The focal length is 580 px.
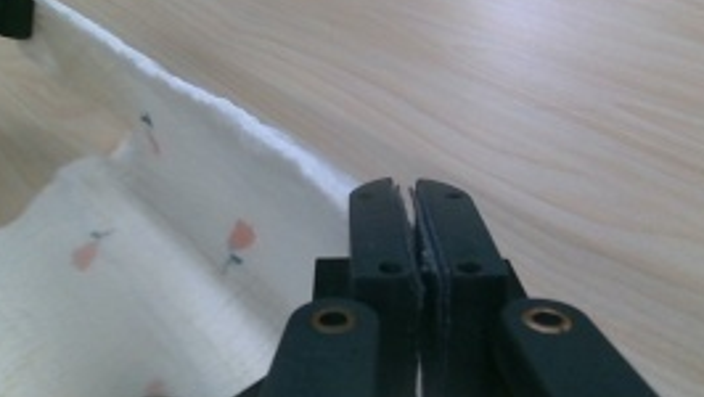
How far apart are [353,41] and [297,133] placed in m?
0.084

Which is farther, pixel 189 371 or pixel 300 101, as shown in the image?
pixel 300 101

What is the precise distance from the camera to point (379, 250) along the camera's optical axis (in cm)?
8.2

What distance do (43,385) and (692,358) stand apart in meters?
0.262

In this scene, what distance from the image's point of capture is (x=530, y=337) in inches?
2.58

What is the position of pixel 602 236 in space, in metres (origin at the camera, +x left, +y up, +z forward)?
(-0.103, -0.016, 0.237)

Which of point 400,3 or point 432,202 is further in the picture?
point 400,3

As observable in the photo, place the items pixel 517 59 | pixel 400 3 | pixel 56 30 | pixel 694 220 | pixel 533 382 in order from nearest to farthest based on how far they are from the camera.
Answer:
pixel 533 382 < pixel 694 220 < pixel 56 30 < pixel 517 59 < pixel 400 3

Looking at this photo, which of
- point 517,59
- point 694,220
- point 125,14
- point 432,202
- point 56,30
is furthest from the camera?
point 125,14

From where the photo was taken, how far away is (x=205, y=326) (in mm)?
254

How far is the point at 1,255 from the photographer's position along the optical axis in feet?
1.052

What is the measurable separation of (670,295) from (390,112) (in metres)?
0.164

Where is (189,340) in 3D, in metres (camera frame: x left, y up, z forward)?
(0.071, -0.062, 0.251)

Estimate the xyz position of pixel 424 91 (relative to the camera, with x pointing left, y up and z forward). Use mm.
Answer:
(-41, 60, 320)

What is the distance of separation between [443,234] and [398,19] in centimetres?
30.8

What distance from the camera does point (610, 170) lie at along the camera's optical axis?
0.256m

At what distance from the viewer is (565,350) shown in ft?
0.208

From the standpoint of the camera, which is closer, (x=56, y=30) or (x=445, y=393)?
(x=445, y=393)

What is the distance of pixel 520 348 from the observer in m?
0.064

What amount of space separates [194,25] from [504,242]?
300mm

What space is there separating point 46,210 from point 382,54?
0.219 metres

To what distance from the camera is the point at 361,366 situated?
6.1 cm

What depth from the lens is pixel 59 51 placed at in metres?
0.269
